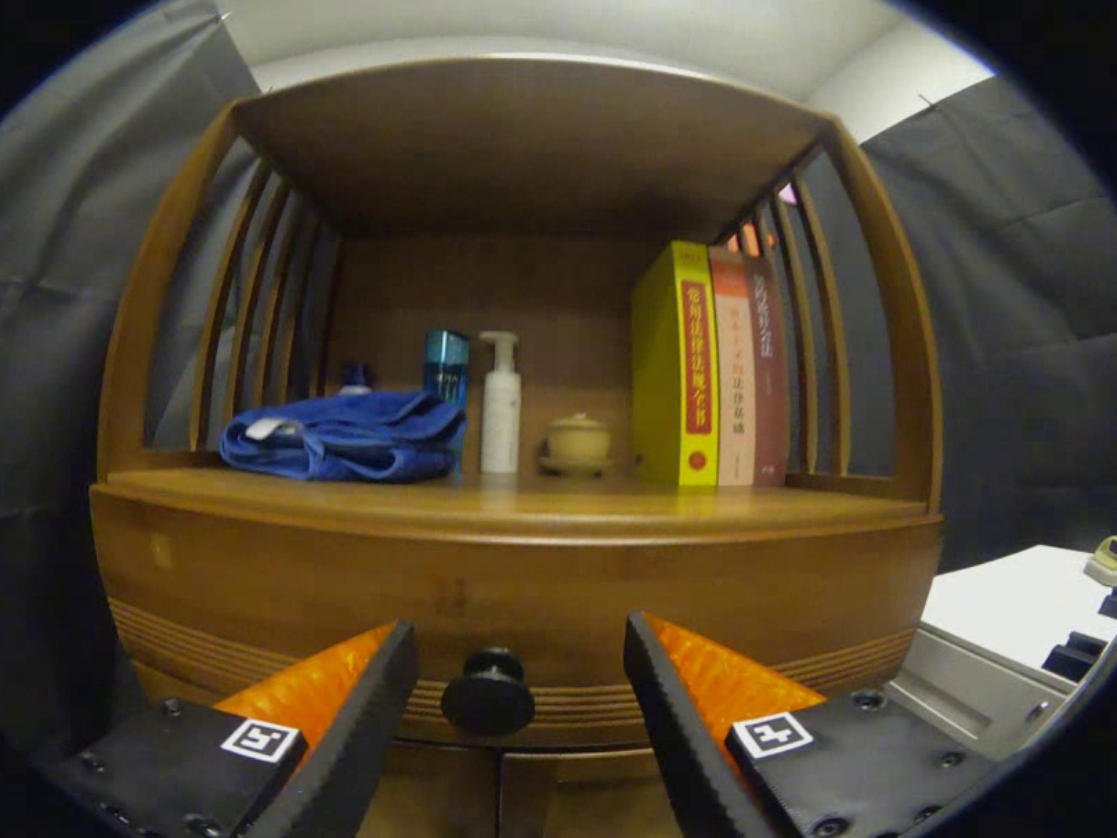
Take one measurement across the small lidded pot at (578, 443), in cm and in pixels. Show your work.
Real size ≈ 7.9 cm
Edges: (542, 444), (611, 444)
Size in pixels = 611 - 542 = 69 px
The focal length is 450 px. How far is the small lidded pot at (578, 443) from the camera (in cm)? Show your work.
Distance from the camera = focal length × real size / size in pixels = 450 × 7.9 / 69 = 51.5 cm
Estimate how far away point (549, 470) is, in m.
0.56
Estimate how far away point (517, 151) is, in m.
0.39
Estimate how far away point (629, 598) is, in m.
0.20
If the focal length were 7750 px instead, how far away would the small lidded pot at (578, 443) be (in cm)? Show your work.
Distance from the camera = focal length × real size / size in pixels = 7750 × 7.9 / 69 = 887.3 cm
